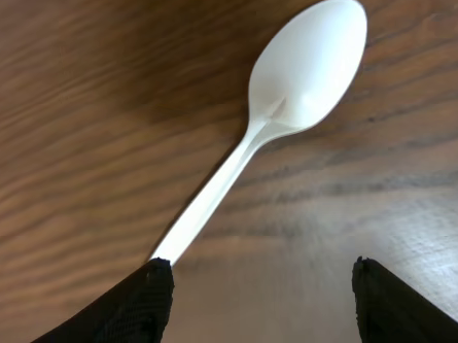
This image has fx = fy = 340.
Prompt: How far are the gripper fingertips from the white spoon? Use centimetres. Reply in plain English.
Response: It measures 8.5 centimetres.

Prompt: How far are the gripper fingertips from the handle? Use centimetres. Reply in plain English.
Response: It measures 7.8 centimetres.

